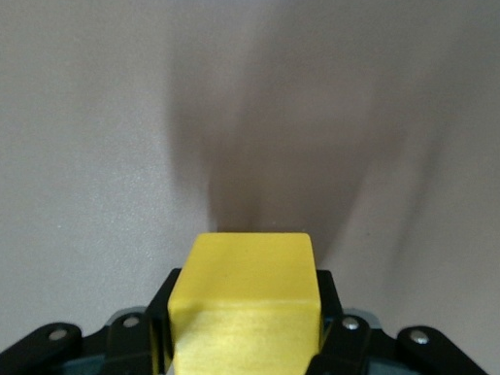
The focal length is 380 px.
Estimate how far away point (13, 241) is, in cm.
17.0
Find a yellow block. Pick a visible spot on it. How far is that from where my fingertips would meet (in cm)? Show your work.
Where the fingertips would meet: at (253, 290), depth ≈ 16.4 cm
Yellow block: at (244, 305), depth ≈ 12.3 cm
Forward = object depth - fingertip depth = 12.3 - 16.4 = -4.1 cm
Right of the fingertips ≈ 0.0 cm
Down from the fingertips ≈ -1.0 cm
Distance = √(forward² + right² + down²) = √((-4.1)² + 0.0² + (-1.0)²) = 4.2 cm
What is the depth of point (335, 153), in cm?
16.7
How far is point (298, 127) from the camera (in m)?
0.162
